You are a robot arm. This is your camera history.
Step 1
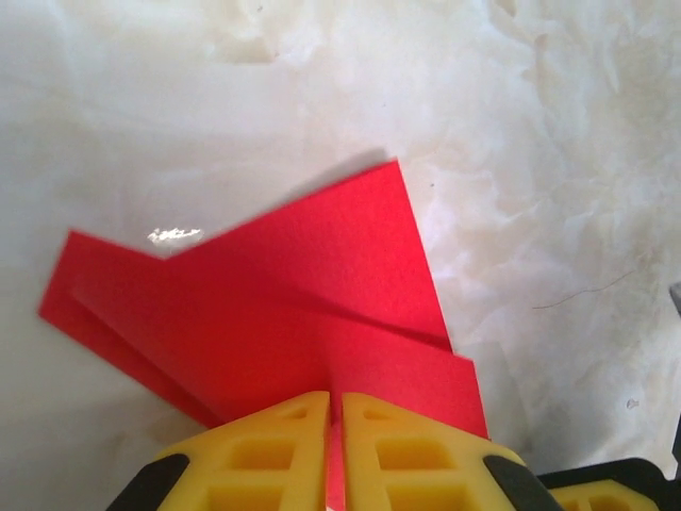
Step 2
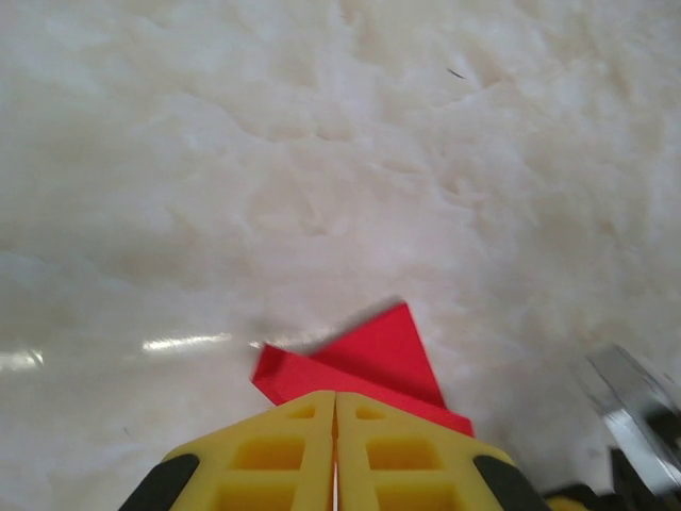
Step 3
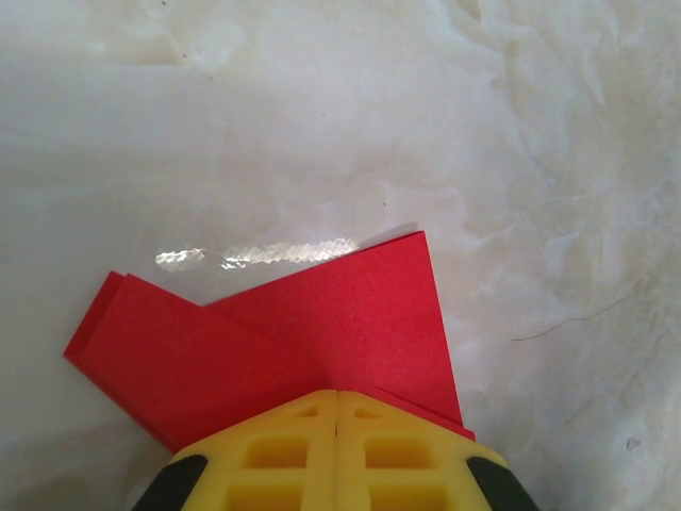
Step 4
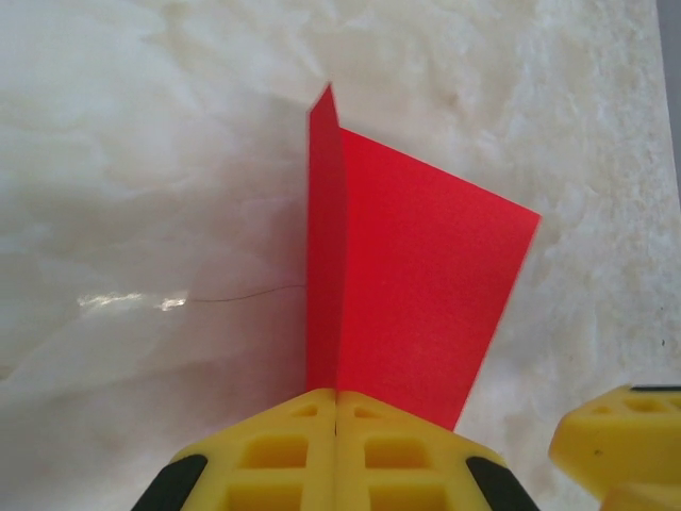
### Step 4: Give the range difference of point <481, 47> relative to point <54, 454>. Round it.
Roughly 5 inches farther from the camera.

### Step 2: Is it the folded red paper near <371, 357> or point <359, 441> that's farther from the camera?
The farther one is the folded red paper near <371, 357>.

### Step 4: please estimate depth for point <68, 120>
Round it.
I'd say 4 inches.

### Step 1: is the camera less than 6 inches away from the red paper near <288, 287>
yes

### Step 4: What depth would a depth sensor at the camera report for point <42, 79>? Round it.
I'd say 4 inches.

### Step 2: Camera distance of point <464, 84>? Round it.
9 inches from the camera.

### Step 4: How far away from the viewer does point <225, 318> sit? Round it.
Looks like 5 inches.

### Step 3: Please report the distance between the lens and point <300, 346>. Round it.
It's roughly 4 inches from the lens.

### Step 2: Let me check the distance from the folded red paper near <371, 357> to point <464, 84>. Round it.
About 6 inches, straight-line.

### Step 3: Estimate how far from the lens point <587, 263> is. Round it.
It's 6 inches away.

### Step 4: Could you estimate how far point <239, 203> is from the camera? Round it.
That's 5 inches.

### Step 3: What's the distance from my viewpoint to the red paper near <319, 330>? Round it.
Looks like 4 inches.

